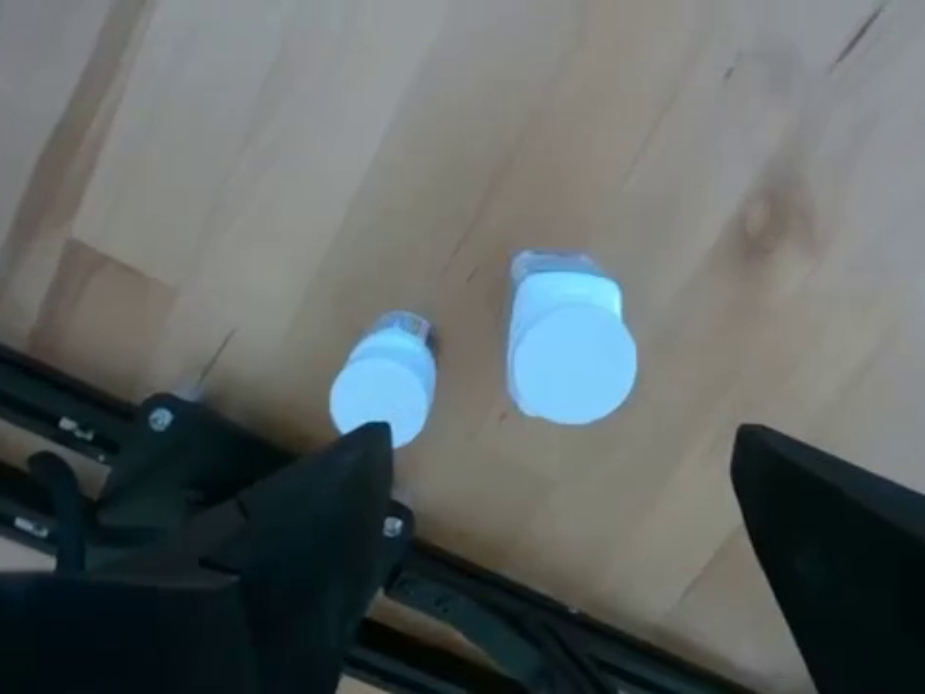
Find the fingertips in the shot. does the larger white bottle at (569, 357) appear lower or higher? higher
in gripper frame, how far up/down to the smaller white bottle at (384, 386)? down by 2.6 centimeters
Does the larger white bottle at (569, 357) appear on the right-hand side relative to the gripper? yes
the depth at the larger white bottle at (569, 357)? approx. 19.3 centimeters
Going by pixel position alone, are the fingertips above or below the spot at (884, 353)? below
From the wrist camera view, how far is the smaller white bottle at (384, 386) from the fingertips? approx. 11.0 centimeters
